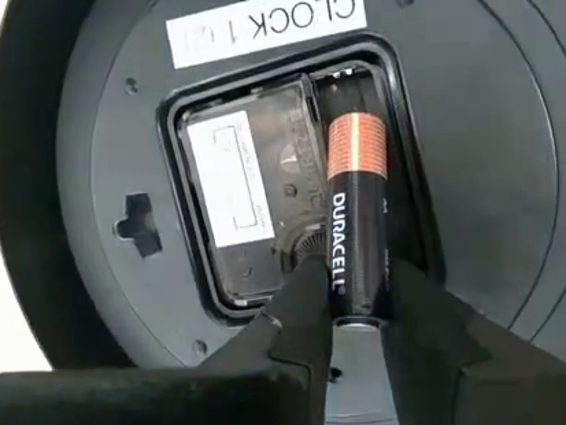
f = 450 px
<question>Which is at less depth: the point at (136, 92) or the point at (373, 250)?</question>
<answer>The point at (373, 250)</answer>
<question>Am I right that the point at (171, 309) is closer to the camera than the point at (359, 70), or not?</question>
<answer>No</answer>
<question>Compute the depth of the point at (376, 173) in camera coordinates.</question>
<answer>9.8 centimeters</answer>
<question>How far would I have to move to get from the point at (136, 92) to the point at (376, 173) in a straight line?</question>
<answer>7.7 centimeters</answer>
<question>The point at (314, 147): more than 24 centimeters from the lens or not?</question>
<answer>No</answer>
